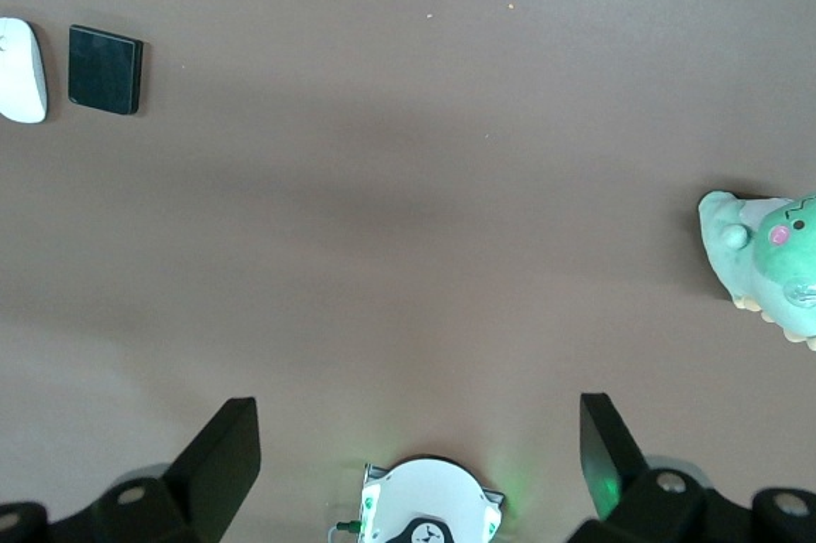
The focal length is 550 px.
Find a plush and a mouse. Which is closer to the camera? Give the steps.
Plush: at (809, 260), depth ~ 43.3 cm
Mouse: at (23, 89), depth ~ 60.4 cm
Compare the depths: 43.3 < 60.4
Closer: plush
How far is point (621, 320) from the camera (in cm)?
64.4
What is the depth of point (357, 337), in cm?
67.9
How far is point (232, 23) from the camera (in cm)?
57.9
